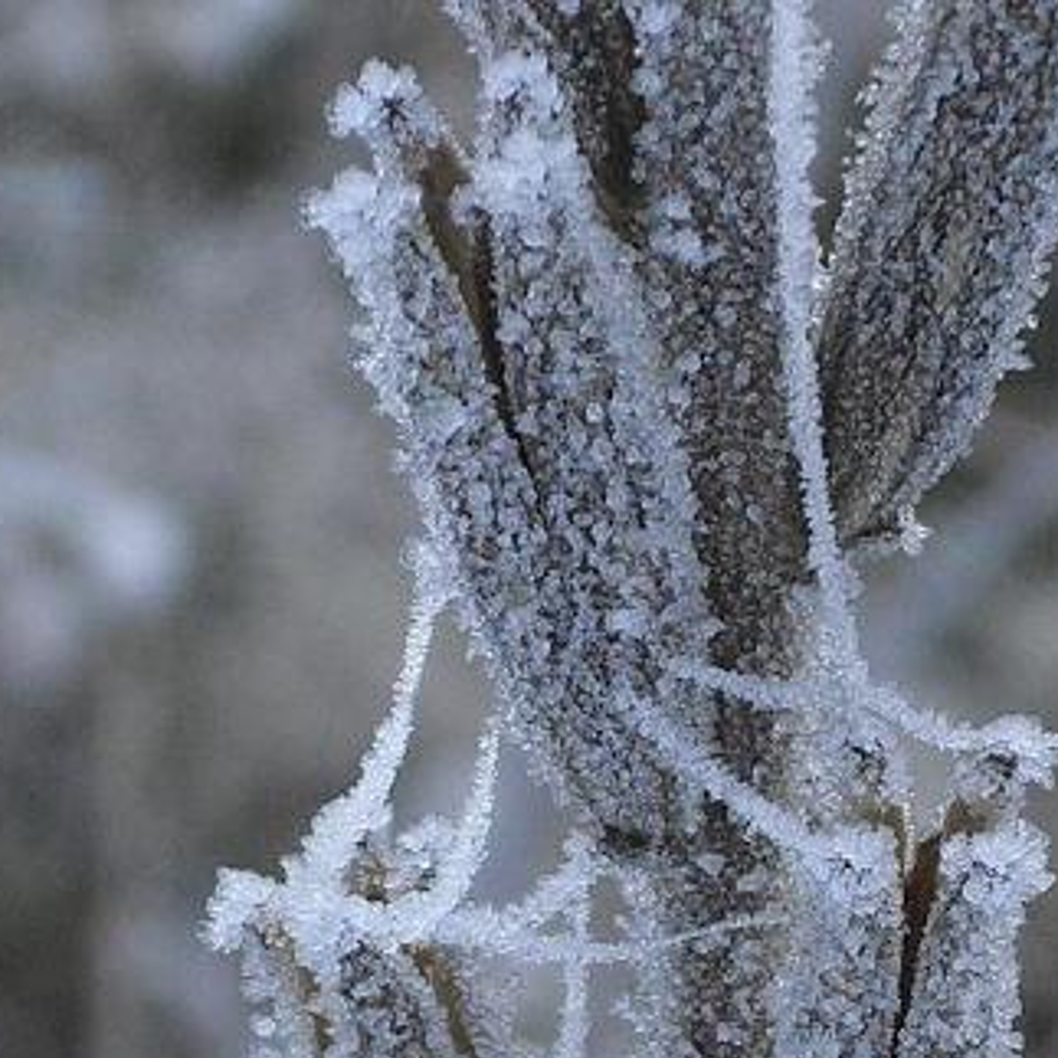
(1) How far away from the viewer does the cracked seed pod located at (525,424) sit? Report lengths in centimeters. Number only.
Solution: 10.6
(2) Quick one: depth of the point at (997,280)? Report lengths in centimeters. Number only.
Solution: 11.0
(3) At what distance from the camera does the point at (787,404) appear? Report lengths in centimeters. Number only.
Solution: 10.8
(4) Any idea how far the point at (787,404) is from the cracked seed pod located at (525,424)? Report lengths in centimeters. Number only.
Solution: 0.9
